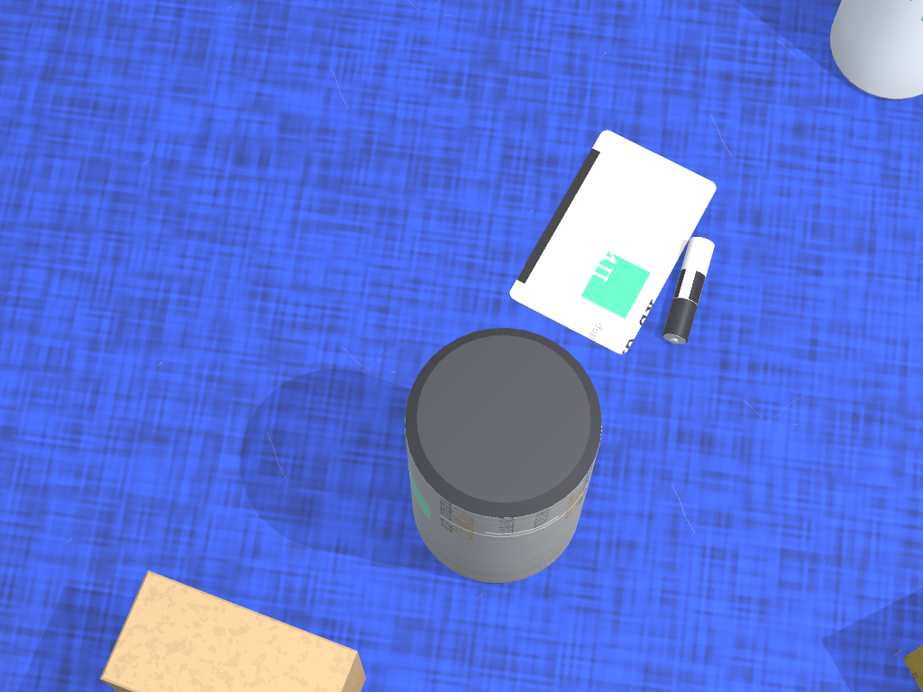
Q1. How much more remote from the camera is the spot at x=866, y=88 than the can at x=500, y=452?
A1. roughly 16.8 cm

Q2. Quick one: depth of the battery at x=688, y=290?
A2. roughly 75.4 cm

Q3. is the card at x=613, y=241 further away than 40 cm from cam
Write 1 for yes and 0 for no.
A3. 1

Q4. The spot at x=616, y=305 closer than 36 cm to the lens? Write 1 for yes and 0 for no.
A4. 0

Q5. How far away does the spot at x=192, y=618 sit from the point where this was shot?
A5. roughly 65.5 cm

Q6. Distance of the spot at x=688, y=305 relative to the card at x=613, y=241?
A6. roughly 4.3 cm

